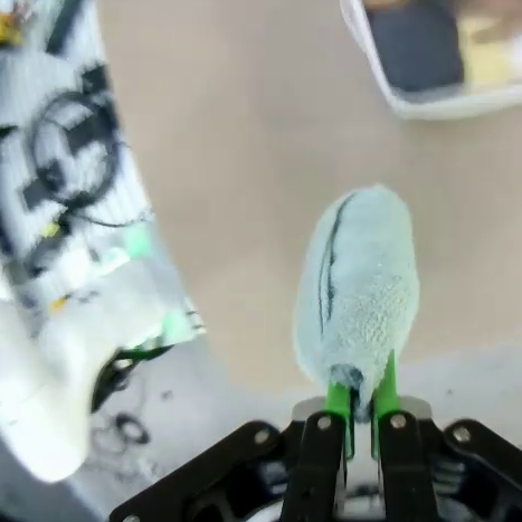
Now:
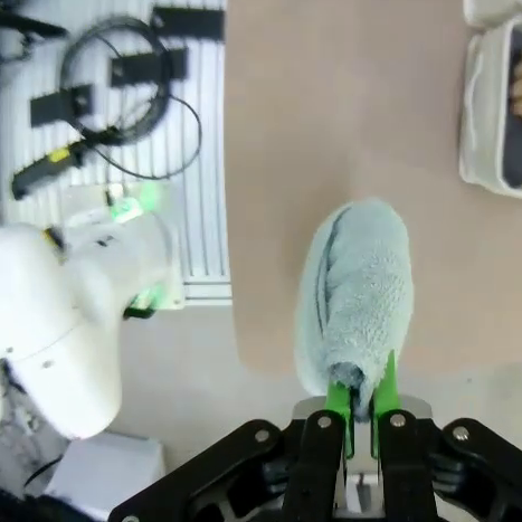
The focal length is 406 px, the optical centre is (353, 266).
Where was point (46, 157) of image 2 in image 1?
[42, 234]
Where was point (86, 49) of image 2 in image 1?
[42, 132]
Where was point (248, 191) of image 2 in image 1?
[176, 211]
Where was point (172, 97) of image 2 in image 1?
[119, 145]
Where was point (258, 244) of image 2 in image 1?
[204, 260]
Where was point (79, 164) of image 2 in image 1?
[70, 232]
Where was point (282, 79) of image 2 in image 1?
[165, 91]
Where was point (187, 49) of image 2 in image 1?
[113, 100]
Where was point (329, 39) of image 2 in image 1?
[193, 31]
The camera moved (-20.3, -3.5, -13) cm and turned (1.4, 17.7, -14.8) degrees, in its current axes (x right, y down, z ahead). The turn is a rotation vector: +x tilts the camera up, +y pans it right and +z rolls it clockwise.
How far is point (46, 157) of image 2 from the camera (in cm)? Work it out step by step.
Match in image 1: (42, 234)
Lens distortion: too large to triangulate
Estimated depth ≈ 55.7 cm
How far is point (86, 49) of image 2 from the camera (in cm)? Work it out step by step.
Match in image 1: (42, 132)
Lens distortion: too large to triangulate
Estimated depth ≈ 53.2 cm
